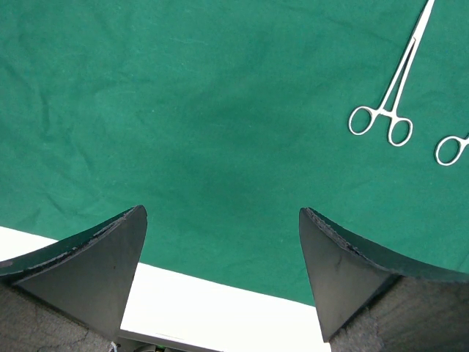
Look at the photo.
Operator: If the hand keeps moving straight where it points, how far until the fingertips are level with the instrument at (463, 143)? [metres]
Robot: Estimated 0.135 m.
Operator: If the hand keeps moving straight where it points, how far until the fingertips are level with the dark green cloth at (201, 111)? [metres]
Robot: Estimated 0.143 m.
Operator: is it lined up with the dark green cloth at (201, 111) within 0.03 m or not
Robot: No
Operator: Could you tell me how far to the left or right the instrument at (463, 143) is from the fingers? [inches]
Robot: It comes to 9.4 in right.
